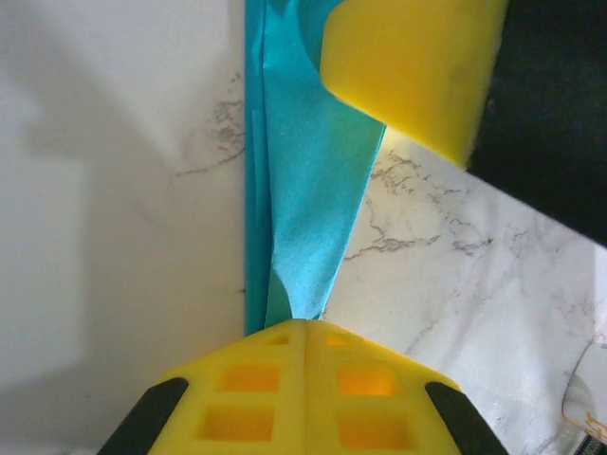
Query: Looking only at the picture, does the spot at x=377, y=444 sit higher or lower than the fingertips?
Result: The spot at x=377, y=444 is lower in the picture.
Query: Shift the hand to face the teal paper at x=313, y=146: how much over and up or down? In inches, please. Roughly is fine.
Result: The in-plane displacement between the gripper axis and the teal paper at x=313, y=146 amounts to 0 inches right and 2 inches up.
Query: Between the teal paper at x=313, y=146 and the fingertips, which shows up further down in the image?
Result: The fingertips are further down in the image.
